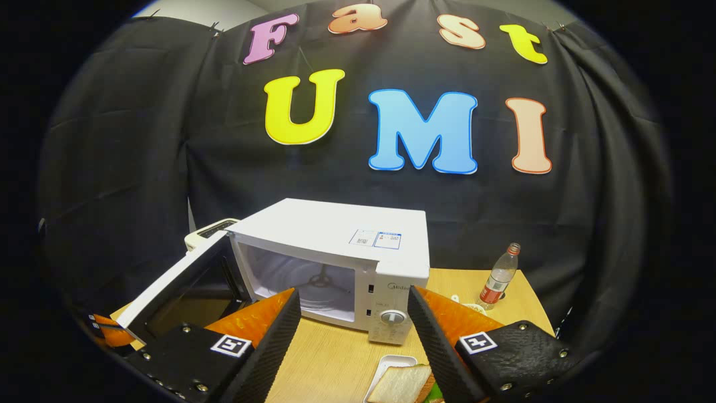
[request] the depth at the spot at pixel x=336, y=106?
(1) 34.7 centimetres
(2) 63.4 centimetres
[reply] 2
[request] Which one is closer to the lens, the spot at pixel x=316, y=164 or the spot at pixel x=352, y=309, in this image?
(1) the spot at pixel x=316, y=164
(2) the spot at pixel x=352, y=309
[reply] 2
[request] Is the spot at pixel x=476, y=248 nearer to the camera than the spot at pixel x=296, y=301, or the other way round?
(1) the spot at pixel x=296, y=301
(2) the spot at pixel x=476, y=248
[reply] 1
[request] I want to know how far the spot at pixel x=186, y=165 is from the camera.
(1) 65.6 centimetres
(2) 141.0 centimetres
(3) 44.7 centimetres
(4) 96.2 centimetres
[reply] 1
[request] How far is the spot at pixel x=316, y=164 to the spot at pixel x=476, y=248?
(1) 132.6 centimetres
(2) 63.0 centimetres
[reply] 2
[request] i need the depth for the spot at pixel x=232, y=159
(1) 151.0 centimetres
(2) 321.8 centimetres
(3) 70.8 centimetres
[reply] 3
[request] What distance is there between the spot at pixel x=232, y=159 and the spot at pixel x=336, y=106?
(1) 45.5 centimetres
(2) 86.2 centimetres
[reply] 1
